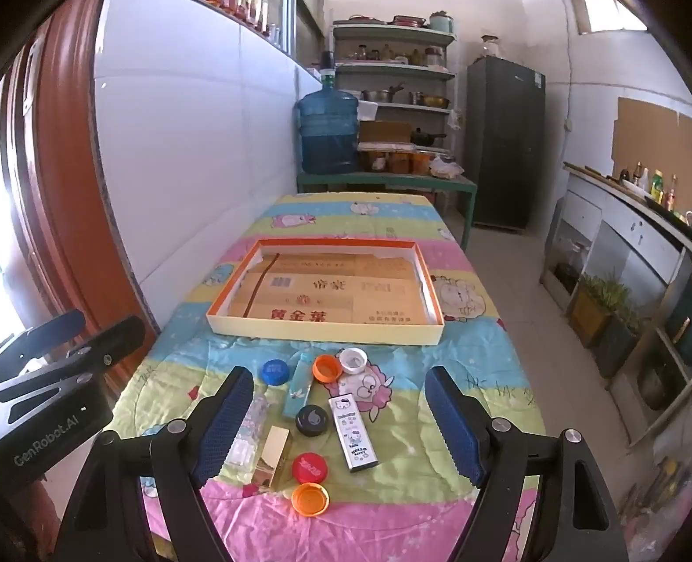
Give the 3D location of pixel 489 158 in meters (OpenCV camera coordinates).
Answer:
(1.108, -0.964, 1.730)

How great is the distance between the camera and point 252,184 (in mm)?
669

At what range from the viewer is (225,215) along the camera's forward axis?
543 mm

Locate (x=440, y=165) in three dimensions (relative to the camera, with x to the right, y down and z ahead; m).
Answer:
(0.425, -0.526, 1.098)

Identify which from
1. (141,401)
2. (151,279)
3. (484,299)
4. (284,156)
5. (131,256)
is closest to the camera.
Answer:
(141,401)

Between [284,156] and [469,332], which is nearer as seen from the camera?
[469,332]

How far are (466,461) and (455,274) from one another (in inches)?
16.94

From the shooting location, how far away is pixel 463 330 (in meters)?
0.340

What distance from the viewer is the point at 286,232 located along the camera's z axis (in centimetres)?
61.4

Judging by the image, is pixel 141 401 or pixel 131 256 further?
pixel 131 256

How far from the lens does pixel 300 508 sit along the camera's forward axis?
0.158 meters

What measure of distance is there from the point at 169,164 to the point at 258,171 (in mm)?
387

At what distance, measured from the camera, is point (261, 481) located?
16.8 cm

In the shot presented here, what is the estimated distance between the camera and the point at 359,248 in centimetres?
49.9

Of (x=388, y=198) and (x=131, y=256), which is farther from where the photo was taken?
(x=388, y=198)

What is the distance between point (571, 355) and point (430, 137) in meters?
1.913

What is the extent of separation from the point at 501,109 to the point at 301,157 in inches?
62.67

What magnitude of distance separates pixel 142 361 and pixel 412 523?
38.5 centimetres

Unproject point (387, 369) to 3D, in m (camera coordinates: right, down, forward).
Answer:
(0.046, 0.099, 0.289)

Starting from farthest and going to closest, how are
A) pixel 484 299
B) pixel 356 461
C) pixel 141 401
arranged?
pixel 484 299, pixel 141 401, pixel 356 461

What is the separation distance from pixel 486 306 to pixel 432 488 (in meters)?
0.290

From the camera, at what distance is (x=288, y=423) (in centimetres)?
23.2

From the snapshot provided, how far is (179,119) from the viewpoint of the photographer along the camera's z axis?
0.333 meters
